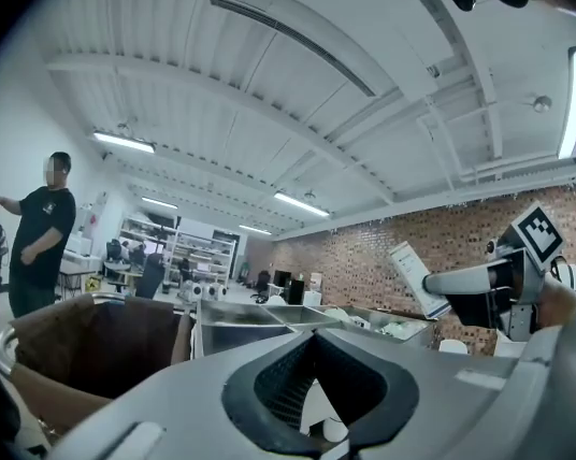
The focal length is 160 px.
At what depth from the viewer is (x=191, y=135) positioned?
2.21 m

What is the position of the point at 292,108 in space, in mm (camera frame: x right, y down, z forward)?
(26, -1349, 1577)

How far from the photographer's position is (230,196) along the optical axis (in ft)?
13.93

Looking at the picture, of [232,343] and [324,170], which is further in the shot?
[324,170]

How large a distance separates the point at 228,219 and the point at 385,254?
174.09 inches

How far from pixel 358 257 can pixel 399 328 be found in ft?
8.76

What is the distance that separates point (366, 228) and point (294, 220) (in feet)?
7.98

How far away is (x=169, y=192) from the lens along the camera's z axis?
168.29 inches

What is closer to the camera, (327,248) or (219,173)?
(219,173)

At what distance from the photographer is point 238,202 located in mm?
4457

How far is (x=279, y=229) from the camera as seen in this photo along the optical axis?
17.732 feet

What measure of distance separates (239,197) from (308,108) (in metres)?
3.08

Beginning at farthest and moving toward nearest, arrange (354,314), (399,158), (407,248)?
(399,158), (354,314), (407,248)

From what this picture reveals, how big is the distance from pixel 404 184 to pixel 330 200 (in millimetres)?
1551

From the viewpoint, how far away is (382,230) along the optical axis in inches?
104.43

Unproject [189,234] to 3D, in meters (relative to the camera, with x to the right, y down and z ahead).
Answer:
(-2.980, 0.116, 4.603)

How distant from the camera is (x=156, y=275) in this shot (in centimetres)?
159.3

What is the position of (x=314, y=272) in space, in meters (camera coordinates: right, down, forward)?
(0.649, 1.063, 3.918)

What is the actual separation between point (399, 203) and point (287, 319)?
2826mm

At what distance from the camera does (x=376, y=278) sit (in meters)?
2.48

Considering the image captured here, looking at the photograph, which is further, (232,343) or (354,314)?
(354,314)

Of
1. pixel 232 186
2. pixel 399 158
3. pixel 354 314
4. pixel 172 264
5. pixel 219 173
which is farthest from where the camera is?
pixel 172 264

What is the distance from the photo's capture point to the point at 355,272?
2.90 meters
